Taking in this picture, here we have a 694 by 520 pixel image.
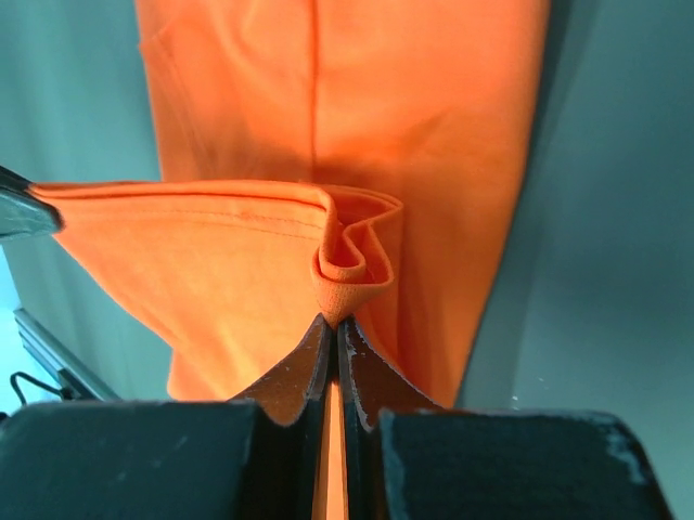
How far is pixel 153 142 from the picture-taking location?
11.02 inches

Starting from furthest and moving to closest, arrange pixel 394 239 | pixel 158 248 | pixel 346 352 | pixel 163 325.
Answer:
pixel 163 325 > pixel 158 248 > pixel 394 239 > pixel 346 352

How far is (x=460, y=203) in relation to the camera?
15.1 centimetres

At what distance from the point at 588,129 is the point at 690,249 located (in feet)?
0.15

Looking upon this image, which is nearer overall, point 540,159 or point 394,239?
point 540,159

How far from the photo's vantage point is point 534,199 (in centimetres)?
14.1

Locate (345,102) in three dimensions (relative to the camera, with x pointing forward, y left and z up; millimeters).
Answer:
(159, 1, 61)

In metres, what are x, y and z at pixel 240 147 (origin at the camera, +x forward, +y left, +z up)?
(0.215, 0.054, 0.059)

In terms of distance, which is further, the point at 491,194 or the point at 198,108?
the point at 198,108

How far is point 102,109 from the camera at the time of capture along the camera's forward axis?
31.1 cm

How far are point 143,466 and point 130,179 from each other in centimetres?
33.1

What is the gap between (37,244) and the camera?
527mm

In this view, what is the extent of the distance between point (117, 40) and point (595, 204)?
11.50 inches

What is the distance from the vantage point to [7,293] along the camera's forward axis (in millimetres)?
735

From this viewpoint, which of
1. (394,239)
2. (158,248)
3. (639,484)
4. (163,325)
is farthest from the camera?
(163,325)

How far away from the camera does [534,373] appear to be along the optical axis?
0.16 meters

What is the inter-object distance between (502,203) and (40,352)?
0.80 metres

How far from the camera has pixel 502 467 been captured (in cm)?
3.1

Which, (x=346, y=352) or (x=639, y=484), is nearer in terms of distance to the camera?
(x=639, y=484)

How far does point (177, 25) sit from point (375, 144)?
0.458 ft

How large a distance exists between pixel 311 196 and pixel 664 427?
144mm

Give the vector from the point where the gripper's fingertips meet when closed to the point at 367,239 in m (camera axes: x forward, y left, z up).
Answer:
(-0.003, -0.011, 0.028)

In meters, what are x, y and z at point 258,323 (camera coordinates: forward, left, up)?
(0.216, 0.045, -0.030)

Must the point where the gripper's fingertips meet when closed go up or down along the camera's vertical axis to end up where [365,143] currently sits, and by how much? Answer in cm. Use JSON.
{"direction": "up", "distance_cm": 6.6}

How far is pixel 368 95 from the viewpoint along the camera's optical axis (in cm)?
15.3

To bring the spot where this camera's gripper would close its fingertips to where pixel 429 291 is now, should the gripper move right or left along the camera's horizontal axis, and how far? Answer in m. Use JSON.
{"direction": "right", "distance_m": 0.037}

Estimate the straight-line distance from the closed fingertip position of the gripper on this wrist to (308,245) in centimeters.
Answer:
4.0
